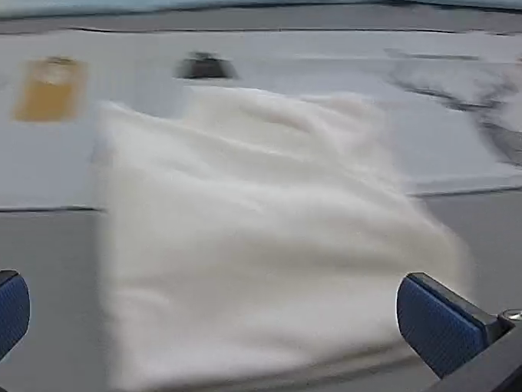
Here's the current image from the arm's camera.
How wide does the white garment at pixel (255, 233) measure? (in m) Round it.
0.23 m
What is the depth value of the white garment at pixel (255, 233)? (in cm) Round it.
37 cm
